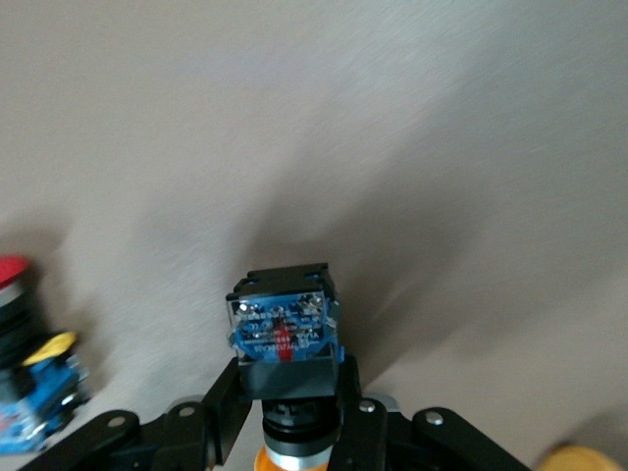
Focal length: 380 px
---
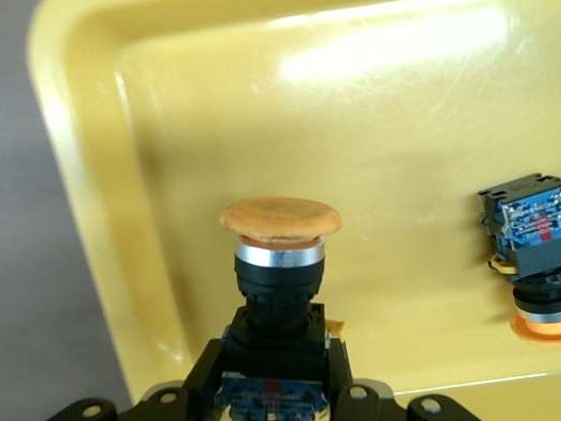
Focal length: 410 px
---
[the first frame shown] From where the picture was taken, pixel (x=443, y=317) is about 14.8 cm away.
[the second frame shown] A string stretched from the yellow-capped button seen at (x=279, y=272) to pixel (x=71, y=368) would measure 18.9 cm.
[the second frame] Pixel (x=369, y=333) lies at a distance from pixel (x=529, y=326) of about 8.3 cm.
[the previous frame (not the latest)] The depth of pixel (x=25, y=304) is 14.7 cm.
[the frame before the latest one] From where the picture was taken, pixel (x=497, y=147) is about 13.0 cm away.
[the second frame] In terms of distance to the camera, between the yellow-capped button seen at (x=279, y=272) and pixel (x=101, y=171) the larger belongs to pixel (x=101, y=171).
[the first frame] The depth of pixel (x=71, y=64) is 13.9 cm.
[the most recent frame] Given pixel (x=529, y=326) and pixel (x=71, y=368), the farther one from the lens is pixel (x=71, y=368).
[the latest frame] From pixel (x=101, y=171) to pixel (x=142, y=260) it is 5.0 cm.
